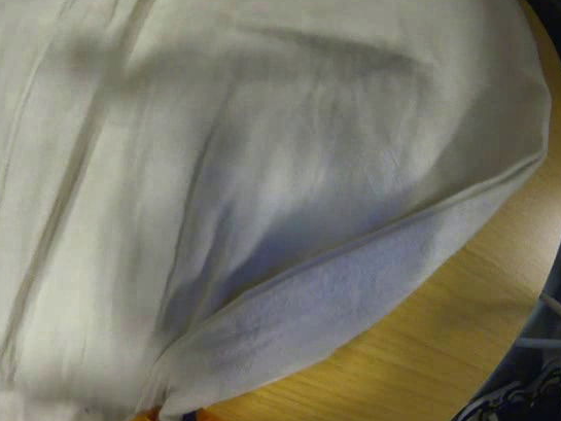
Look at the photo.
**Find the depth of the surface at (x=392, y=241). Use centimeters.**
About 11.3 centimeters.

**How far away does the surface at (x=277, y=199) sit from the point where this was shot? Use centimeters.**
The camera is 11.6 centimeters from the surface at (x=277, y=199).

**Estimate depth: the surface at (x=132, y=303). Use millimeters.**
I'd estimate 115 millimeters.

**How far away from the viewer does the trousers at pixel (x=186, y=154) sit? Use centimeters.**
Roughly 11.6 centimeters from the viewpoint.

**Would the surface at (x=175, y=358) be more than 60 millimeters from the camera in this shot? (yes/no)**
Yes.

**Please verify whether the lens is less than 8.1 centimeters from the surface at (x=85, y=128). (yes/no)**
No.

